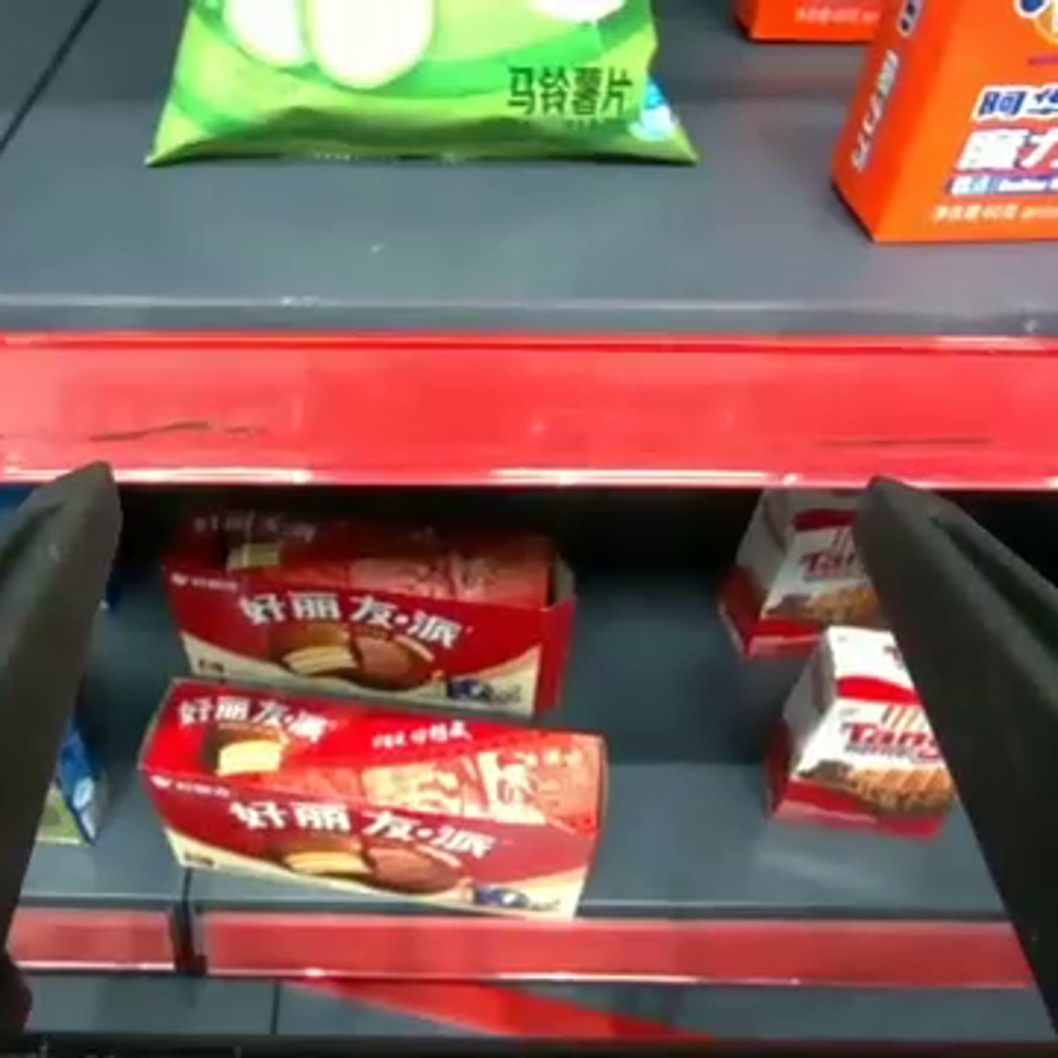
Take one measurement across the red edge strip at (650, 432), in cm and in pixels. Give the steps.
True span ≈ 4.0 cm
Opposite edges: (650, 486), (651, 336)
Span in pixels = √((651 - 650)² + (486 - 336)²) = 150 px
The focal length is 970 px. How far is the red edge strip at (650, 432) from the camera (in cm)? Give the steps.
Depth = focal length × true span / span in pixels = 970 × 4.0 / 150 = 25.9 cm
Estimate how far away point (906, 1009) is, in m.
0.620
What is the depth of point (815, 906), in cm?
59.4
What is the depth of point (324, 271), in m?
0.265
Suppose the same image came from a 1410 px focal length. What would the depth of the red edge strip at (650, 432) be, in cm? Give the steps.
Depth = focal length × true span / span in pixels = 1410 × 4.0 / 150 = 37.6 cm
